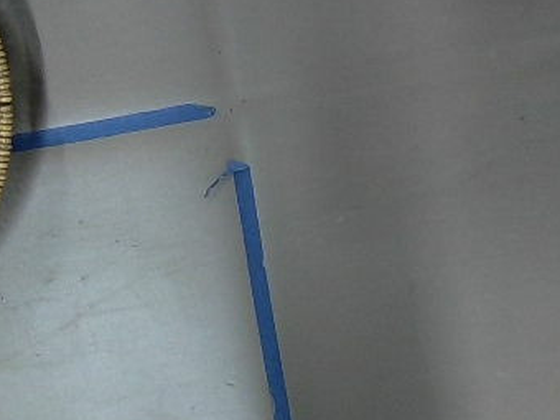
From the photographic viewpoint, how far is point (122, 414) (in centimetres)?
43.9

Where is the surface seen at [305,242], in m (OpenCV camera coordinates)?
(0.014, 0.019, 0.434)

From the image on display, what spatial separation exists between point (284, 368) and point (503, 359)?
0.126 metres

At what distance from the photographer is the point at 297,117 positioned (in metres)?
0.427

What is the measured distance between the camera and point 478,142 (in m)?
0.432

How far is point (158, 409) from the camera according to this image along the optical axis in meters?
0.440

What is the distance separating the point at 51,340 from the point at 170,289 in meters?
0.075

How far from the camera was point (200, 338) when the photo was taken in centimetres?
43.7

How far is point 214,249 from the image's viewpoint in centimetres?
43.2

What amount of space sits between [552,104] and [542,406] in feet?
0.567

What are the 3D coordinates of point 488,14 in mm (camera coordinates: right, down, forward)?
(112, -105, 425)

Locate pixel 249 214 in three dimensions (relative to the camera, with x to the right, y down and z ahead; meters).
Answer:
(-0.017, 0.003, 0.431)

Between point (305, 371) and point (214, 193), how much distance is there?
115 mm

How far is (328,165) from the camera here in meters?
0.430

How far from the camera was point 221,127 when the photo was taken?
42.6 centimetres

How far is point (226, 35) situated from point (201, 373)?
0.190m

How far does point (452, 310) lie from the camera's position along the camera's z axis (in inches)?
17.35

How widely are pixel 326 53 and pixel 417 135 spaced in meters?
0.067
